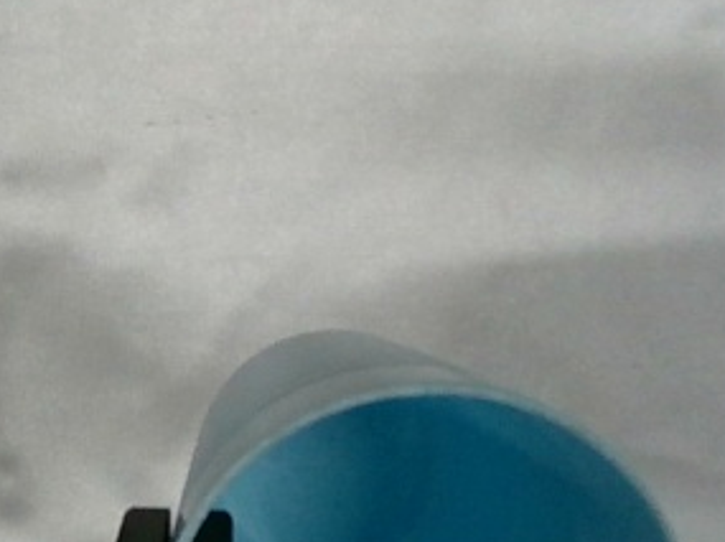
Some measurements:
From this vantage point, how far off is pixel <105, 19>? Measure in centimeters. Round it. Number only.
28
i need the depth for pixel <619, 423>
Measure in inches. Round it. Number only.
13
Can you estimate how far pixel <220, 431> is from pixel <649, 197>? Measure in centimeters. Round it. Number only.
17
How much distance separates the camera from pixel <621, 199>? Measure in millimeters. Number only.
312
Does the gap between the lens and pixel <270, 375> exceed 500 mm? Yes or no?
no
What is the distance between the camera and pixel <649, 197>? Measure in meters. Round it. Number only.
0.31
